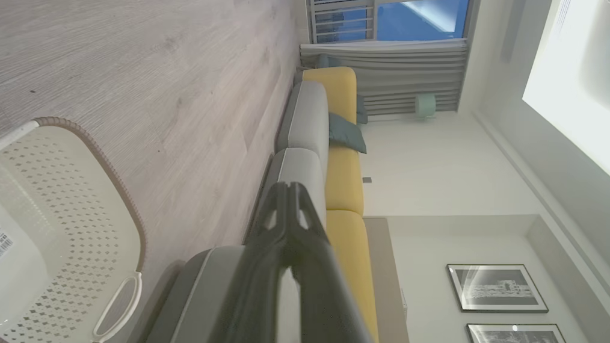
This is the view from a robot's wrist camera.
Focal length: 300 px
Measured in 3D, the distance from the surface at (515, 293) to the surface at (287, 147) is 90 inches.
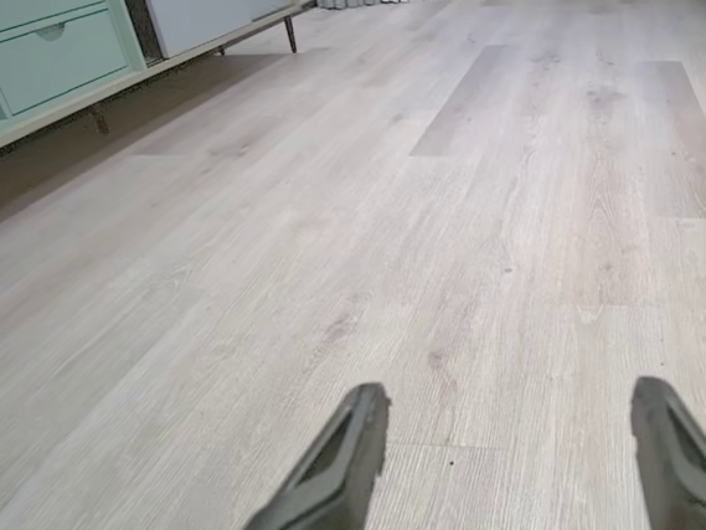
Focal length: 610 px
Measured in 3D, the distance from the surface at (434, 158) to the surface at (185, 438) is 38 inches.
